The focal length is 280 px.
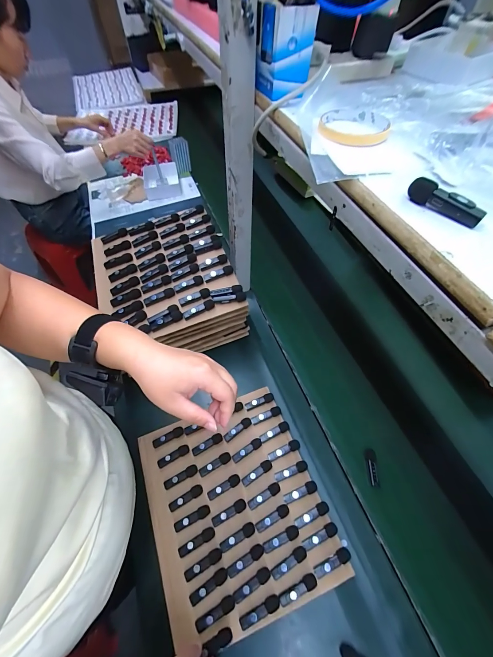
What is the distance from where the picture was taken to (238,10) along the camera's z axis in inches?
12.86

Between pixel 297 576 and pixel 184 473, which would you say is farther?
pixel 184 473

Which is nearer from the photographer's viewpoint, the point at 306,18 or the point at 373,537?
the point at 306,18

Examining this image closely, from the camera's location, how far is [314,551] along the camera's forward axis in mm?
462

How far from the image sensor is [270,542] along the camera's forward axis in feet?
1.54

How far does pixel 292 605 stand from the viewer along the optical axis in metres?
0.43

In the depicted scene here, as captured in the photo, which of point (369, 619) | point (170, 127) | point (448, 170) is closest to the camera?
point (448, 170)

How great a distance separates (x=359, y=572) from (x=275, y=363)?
1.313ft

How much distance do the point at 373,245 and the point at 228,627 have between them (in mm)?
572

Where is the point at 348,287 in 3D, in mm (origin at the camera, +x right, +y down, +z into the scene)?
(340, -138, 919)

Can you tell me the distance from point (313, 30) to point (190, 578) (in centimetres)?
79.1

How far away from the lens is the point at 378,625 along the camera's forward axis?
42.0 cm

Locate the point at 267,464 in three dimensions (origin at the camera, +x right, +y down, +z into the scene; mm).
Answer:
(41, 263, 535)

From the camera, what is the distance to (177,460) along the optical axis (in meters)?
0.55

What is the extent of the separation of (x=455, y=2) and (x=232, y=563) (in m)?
1.04

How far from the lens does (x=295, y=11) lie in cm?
31.7

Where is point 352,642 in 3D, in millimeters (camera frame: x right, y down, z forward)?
(160, 475, 418)

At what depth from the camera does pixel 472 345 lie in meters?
0.21

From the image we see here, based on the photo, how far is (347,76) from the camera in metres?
0.43

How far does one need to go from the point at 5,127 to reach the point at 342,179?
1.12 metres

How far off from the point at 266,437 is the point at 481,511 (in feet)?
1.28

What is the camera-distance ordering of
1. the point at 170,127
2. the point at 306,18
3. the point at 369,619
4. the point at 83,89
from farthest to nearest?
the point at 83,89 > the point at 170,127 > the point at 369,619 > the point at 306,18

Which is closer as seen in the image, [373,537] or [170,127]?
[373,537]
